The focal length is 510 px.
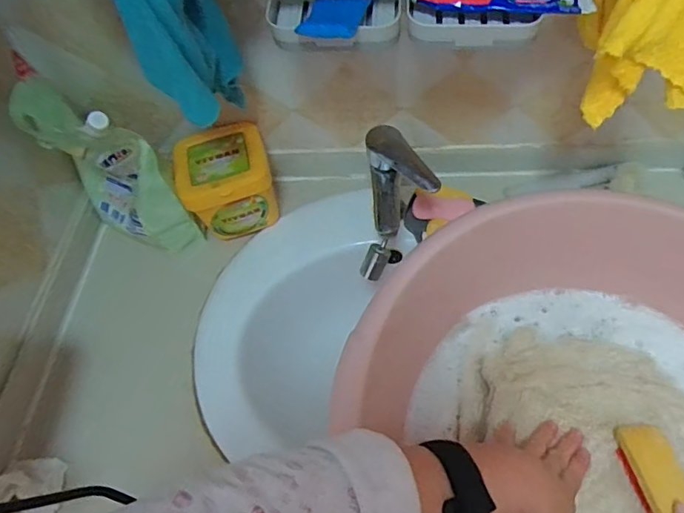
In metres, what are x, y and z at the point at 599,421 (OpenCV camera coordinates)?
(0.252, 0.161, 0.490)

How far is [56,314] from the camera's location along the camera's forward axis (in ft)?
2.290

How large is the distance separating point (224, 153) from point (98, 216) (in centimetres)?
22.5

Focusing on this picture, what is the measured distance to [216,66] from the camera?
1.749 feet

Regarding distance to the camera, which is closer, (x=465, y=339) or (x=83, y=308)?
(x=465, y=339)

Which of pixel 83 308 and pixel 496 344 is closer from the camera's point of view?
pixel 496 344

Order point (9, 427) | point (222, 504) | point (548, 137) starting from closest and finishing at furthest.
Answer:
point (222, 504) < point (9, 427) < point (548, 137)

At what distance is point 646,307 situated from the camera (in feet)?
1.854

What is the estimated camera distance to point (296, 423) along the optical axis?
66.7 centimetres

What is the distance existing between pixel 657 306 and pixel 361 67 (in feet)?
1.486

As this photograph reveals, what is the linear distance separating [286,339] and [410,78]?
1.226 ft

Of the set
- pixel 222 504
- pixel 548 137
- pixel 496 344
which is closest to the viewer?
pixel 222 504

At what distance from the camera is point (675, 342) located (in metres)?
0.543

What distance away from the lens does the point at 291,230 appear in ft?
2.378

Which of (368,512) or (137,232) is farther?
(137,232)

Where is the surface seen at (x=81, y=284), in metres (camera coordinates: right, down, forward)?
(-0.351, 0.036, 0.736)

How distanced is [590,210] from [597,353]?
0.526 feet

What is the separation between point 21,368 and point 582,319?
659mm

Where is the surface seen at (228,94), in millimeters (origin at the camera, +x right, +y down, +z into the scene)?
(-128, -186, 596)

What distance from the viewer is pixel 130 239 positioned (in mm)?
715

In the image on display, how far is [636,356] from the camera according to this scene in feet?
1.786

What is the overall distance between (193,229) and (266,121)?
7.22 inches

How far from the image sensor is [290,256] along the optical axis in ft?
2.340
